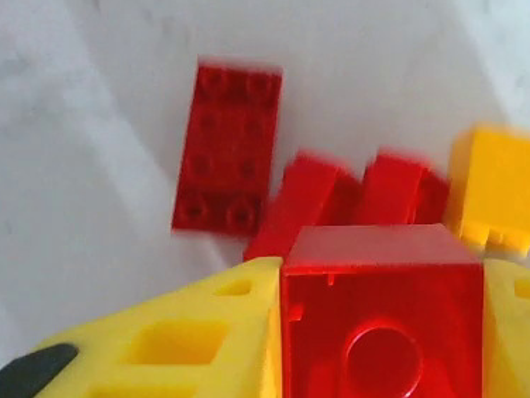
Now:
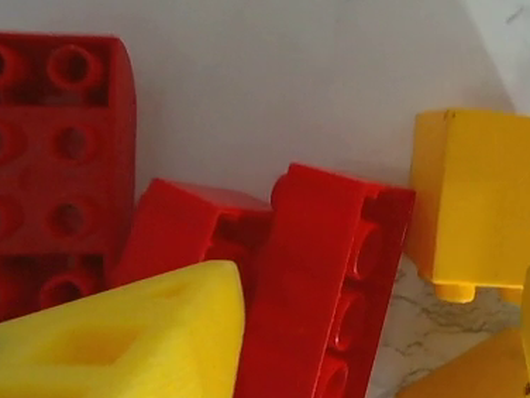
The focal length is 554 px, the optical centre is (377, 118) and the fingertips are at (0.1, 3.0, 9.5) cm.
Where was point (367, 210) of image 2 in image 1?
[421, 187]
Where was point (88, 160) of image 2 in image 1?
[261, 139]
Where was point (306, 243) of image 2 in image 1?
[385, 197]
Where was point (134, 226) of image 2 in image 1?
[285, 178]
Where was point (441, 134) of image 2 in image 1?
[468, 146]
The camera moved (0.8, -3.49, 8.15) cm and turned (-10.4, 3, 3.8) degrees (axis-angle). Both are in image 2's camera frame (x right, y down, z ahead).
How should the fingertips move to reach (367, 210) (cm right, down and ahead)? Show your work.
In image 1: (421, 187)
Lens distortion: small
With the camera's turn undone = (421, 187) rotated by (10.4, -3, -3.8) degrees = (393, 84)
Shift in y = 84 - 210 = -126 px
Pixels from centre = 84 - 118 = -34 px
Depth = (focal length * move down - pixels from centre * move ahead) / shift = (554 * (-3.49) - (-34) * 8.15) / (-126) = (-1933.46 - (-277.1)) / (-126) = -1656.36 / (-126) = 13.1 cm
Right of the camera = (x - centre x) * depth / focal length = (367 - 377) * 13.1 / 554 = -0.2 cm
Down from the camera = (y - centre y) * depth / focal length = (210 - 118) * 13.1 / 554 = 2.2 cm
Offset = (right, down, depth) - fingertips = (-0.2, 2.2, 13.1) - (0.1, 3.0, 9.5) = (-0.3, -0.8, 3.6) cm
Is that point where the fingertips would close? no
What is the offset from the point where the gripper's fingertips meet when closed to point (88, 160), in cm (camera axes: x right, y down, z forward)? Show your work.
In image 1: (261, 139)
Lens distortion: small
With the camera's turn undone = (261, 139) rotated by (10.4, -3, -3.8) degrees = (227, 46)
Shift in x = 227 - 88 = 139 px
Pixels from centre = 227 - 377 = -150 px
Depth = (focal length * move right - pixels from centre * move ahead) / shift = (554 * 0.8 - (-150) * 8.15) / 139 = (443.2 - (-1222.5)) / 139 = 1665.7 / 139 = 12.0 cm
Right of the camera = (x - centre x) * depth / focal length = (88 - 377) * 12.0 / 554 = -6.3 cm
Down from the camera = (y - centre y) * depth / focal length = (160 - 118) * 12.0 / 554 = 0.9 cm
Offset = (right, down, depth) - fingertips = (-6.3, 0.9, 12.0) - (0.1, 3.0, 9.5) = (-6.4, -2.1, 2.5) cm
Is that point where the fingertips would close? no
